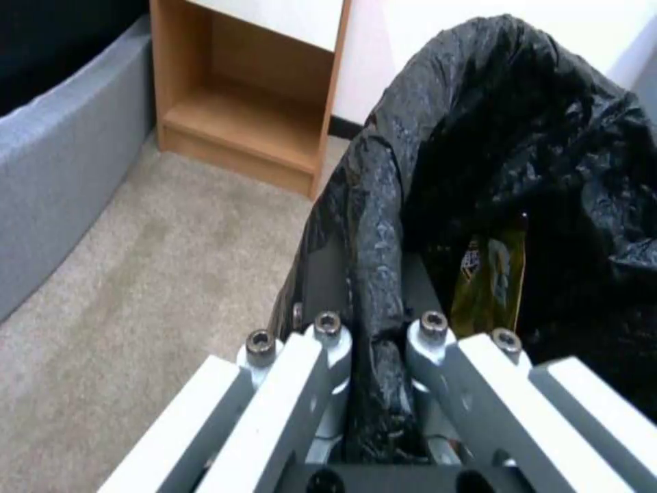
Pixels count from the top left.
(1) Less than 31 cm between the lens and the black bag seen at (521, 124)? True or false?
Solution: True.
(2) The point at (465, 396) is how far from the camera?
Solution: 7.8 cm.
(3) How far away does the gold wrapper seen at (489, 274) sit from the point where this was shot?
Solution: 21.1 cm.
(4) Which one is more distant from the lens: the point at (428, 242) or the point at (33, 270)?
Solution: The point at (33, 270).
